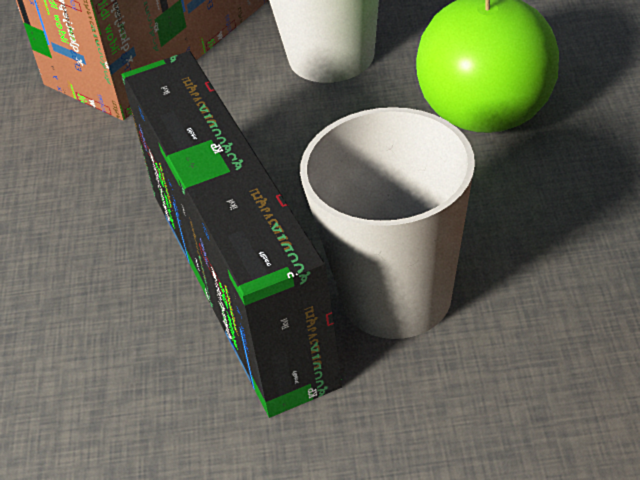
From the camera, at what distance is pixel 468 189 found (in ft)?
1.72

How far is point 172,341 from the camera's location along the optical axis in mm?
592

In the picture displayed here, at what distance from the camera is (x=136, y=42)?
0.70m

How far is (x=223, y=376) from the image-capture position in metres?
0.57

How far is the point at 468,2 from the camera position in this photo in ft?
2.12

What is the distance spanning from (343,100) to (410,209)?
0.460 ft

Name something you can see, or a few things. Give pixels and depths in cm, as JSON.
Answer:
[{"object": "box", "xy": [236, 234], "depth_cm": 51.6}]

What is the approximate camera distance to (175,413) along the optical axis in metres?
0.56

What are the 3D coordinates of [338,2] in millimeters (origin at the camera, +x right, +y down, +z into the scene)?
(10, -134, 673)

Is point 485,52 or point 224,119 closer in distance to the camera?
point 224,119

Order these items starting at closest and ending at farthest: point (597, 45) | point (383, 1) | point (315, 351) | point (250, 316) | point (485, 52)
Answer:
point (250, 316), point (315, 351), point (485, 52), point (597, 45), point (383, 1)

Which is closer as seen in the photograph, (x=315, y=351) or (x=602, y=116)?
(x=315, y=351)

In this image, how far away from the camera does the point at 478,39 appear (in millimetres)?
628

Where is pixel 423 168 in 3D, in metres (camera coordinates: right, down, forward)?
(0.050, -0.034, 0.572)

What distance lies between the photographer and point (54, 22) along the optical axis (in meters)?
0.69

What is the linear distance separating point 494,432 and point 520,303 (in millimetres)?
78

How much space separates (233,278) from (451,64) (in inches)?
8.00

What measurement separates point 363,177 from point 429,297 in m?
0.07
